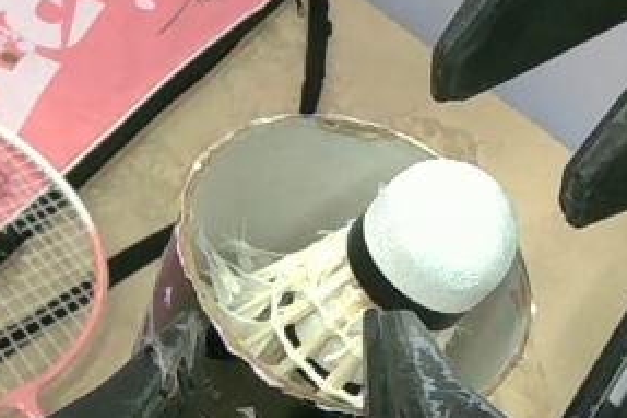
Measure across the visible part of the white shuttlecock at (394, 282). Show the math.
Actual size ≈ 5.2 cm
Edge pixels: (229, 342), (515, 239)
Size in the image = √((515 − 229)² + (342 − 239)²) = 304 px
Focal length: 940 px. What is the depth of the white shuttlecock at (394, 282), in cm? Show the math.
Depth = focal length × actual size / size in the image = 940 × 5.2 / 304 = 16.1 cm
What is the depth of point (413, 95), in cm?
83.6
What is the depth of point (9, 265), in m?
0.566
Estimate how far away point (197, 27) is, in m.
0.756
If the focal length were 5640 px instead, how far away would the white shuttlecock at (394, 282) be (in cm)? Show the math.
Depth = focal length × actual size / size in the image = 5640 × 5.2 / 304 = 96.5 cm
